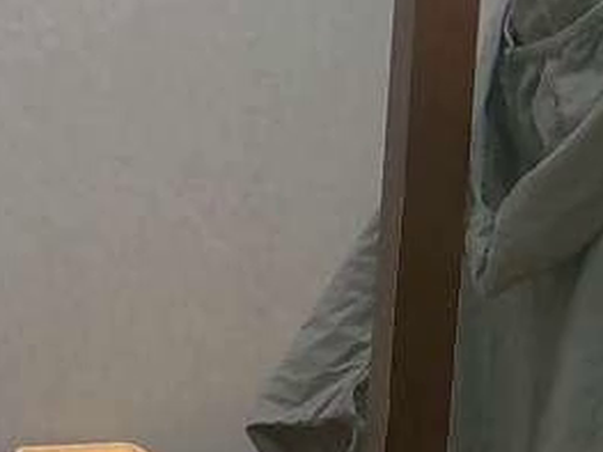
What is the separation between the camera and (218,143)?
2171 mm

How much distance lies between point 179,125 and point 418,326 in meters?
1.616

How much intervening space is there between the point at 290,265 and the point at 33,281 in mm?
654

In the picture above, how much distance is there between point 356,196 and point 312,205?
12.8 centimetres

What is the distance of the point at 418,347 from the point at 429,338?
1.1 cm

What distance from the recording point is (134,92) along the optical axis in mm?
2055

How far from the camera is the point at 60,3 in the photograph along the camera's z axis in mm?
1962

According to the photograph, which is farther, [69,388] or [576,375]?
[69,388]

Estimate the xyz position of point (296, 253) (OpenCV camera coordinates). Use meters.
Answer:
(-0.015, 0.071, 2.285)

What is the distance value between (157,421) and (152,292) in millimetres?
305

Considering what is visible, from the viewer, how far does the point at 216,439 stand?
2.168m

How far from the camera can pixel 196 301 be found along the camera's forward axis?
213.7 centimetres

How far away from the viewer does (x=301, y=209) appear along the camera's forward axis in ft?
7.521

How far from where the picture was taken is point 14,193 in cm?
190.4

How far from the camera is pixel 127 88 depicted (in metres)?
2.045

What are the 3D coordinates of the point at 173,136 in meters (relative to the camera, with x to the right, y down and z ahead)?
(-0.297, -0.204, 2.108)

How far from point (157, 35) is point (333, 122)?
50.6 cm

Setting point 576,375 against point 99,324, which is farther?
point 99,324

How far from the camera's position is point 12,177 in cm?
190.1

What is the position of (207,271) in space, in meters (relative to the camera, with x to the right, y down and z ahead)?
(-0.223, 0.109, 2.153)

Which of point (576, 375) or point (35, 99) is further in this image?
point (35, 99)
